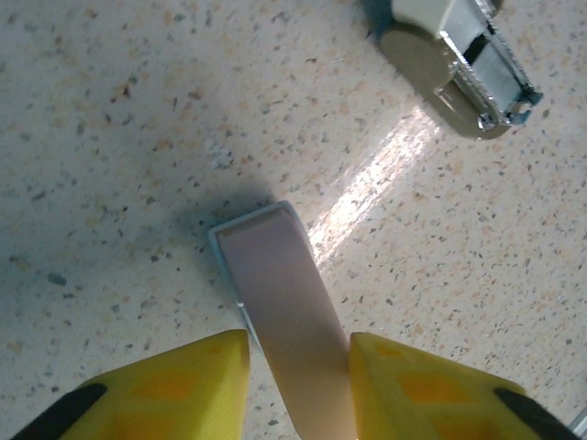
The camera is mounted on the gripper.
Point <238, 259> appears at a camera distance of 3.8 inches.
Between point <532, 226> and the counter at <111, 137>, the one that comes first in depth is the counter at <111, 137>.
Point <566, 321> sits 7.8 inches from the camera.
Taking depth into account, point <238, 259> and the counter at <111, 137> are 2.1 inches apart.
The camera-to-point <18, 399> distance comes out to 4.7 inches.
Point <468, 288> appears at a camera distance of 6.6 inches.
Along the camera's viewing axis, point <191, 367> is 2.8 inches out.
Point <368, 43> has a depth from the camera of 4.7 inches.
